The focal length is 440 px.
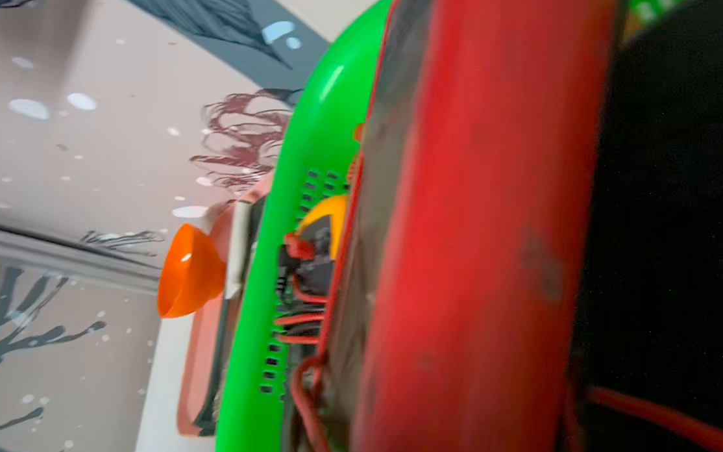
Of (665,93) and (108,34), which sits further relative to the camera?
(108,34)

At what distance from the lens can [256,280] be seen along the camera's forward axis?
0.260 meters

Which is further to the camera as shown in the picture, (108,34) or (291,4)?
(108,34)

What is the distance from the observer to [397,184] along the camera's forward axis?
0.245 ft

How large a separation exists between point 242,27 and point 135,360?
2.058ft

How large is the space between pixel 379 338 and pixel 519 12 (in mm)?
52

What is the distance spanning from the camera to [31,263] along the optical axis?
2.388ft

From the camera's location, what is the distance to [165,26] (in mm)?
376

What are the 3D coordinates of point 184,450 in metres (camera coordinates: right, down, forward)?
(-0.211, 0.254, 0.530)

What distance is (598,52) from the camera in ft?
0.224

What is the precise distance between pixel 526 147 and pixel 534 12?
20mm

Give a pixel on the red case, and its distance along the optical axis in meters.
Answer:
(481, 211), 0.067 meters

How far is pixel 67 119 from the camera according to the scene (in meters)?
0.488

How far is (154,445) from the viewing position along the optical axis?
0.617m

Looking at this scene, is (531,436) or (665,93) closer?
(531,436)

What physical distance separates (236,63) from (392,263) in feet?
1.224

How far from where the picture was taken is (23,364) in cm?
69.7

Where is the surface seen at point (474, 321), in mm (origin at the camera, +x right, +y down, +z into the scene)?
(18, 14, 65)
